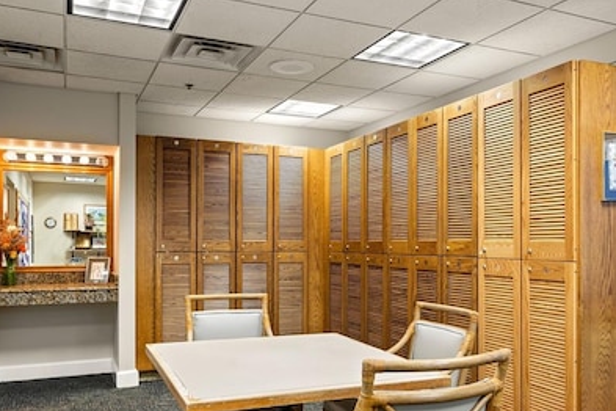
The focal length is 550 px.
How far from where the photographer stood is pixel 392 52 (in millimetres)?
4148

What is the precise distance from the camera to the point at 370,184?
4.92m

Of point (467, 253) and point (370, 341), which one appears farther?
point (370, 341)

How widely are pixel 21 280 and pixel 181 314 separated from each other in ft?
5.21

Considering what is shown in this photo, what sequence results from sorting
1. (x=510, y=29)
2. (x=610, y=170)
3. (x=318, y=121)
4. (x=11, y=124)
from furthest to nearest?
(x=318, y=121) > (x=11, y=124) > (x=510, y=29) > (x=610, y=170)

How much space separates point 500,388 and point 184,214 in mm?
4037

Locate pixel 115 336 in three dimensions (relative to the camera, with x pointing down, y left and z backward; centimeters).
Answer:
(129, 190, -535)

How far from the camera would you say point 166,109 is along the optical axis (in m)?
5.75

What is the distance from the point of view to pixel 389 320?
14.9ft

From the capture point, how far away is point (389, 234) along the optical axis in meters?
4.59

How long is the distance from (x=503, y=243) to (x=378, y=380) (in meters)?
1.66

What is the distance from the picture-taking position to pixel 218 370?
2.20m

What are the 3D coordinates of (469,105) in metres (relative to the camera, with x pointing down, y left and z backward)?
(-0.67, -1.09, -3.77)

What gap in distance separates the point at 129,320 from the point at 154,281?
418 mm

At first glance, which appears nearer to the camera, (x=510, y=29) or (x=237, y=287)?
(x=510, y=29)

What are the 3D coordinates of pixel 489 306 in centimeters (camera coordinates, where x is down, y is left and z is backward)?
(66, -118, -351)

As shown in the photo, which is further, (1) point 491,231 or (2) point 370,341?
(2) point 370,341

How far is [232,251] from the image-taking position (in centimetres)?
539

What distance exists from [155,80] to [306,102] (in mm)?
1518

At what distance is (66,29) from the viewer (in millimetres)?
3612

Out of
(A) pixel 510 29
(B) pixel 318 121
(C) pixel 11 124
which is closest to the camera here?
(A) pixel 510 29

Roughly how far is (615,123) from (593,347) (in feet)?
4.07

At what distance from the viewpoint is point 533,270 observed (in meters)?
3.20
